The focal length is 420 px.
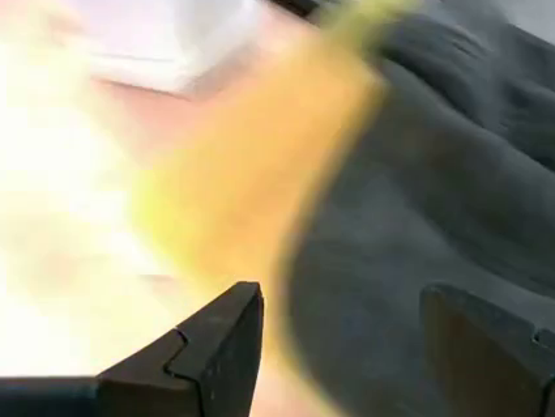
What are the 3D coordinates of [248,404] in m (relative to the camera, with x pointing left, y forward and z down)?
(0.006, 0.088, 0.041)

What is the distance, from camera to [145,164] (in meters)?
0.262

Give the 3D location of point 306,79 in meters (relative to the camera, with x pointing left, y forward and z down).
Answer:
(-0.019, 0.273, -0.083)

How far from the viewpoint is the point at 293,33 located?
0.302 meters

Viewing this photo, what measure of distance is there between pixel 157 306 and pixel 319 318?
0.278ft

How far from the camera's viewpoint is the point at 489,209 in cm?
20.7

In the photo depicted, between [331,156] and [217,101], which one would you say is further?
[217,101]

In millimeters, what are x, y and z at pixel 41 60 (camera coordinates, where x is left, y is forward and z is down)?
(165, 307, -103)

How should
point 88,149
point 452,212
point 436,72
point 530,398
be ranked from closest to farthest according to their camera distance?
1. point 530,398
2. point 452,212
3. point 436,72
4. point 88,149

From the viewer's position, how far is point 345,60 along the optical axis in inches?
10.89

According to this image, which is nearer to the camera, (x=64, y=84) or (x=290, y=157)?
(x=290, y=157)

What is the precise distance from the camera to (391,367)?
187 millimetres

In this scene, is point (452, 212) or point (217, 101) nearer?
point (452, 212)

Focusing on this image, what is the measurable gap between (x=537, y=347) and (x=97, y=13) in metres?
0.254

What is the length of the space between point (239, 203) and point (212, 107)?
0.242 ft

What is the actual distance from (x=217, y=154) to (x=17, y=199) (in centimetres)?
12.0

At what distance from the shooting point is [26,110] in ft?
0.943

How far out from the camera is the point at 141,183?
0.256 m

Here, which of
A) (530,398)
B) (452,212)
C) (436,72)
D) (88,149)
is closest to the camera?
(530,398)

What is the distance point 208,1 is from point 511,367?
9.54 inches

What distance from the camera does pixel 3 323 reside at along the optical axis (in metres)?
0.224

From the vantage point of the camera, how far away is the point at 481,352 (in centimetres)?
7.3

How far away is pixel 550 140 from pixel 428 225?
0.273ft
